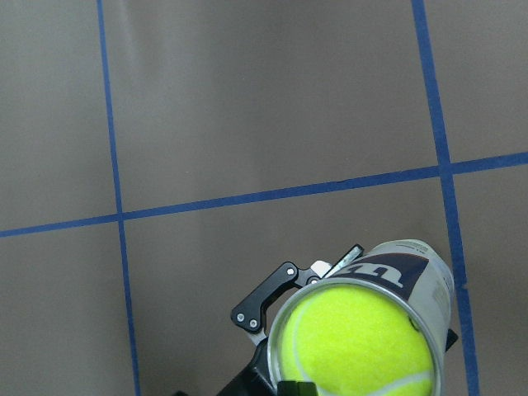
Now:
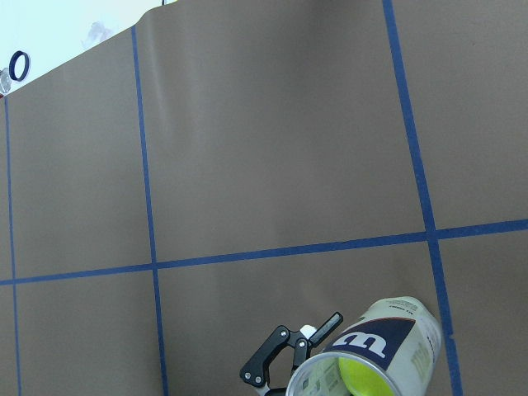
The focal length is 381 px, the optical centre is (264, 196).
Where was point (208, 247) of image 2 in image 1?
[182, 192]
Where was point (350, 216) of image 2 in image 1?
[349, 151]
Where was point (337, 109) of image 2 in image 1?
[336, 24]
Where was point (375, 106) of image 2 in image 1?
[383, 19]
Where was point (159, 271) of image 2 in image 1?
[126, 222]
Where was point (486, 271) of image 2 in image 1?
[508, 209]
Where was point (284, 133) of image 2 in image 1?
[272, 56]
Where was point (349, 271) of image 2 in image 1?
[346, 215]
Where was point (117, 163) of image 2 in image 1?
[76, 100]
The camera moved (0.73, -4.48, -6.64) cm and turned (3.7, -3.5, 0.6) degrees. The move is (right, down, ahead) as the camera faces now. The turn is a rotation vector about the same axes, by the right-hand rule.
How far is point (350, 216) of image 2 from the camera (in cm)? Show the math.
Match in image 1: (349, 151)
Lens distortion: small
Corrected for the turn = (349, 151) rotated by (-3.7, 3.5, -0.6) degrees = (373, 174)
Parallax in y = 174 - 216 = -42 px
Pixels from centre = 174 - 196 = -22 px
Depth = (focal length * move down - pixels from centre * move ahead) / parallax = (381 * (-4.48) - (-22) * (-6.64)) / (-42) = (-1706.88 - 146.08) / (-42) = -1852.96 / (-42) = 44.1 cm
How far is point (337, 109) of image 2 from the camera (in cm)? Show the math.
Match in image 1: (336, 24)
Lens distortion: small
Corrected for the turn = (336, 24) rotated by (-3.7, 3.5, -0.6) degrees = (356, 50)
Parallax in y = 50 - 109 = -59 px
Pixels from centre = 50 - 196 = -146 px
Depth = (focal length * move down - pixels from centre * move ahead) / parallax = (381 * (-4.48) - (-146) * (-6.64)) / (-59) = (-1706.88 - 969.44) / (-59) = -2676.32 / (-59) = 45.4 cm
